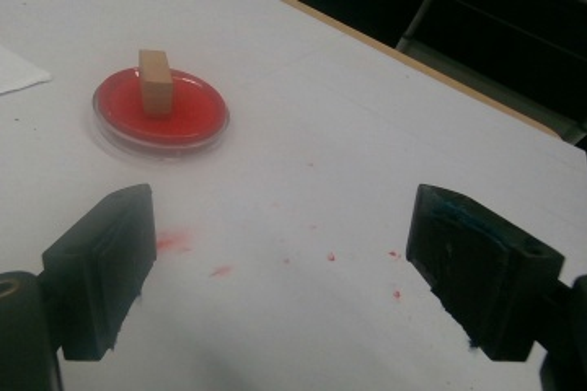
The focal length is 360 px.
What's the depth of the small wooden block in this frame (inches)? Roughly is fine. 7
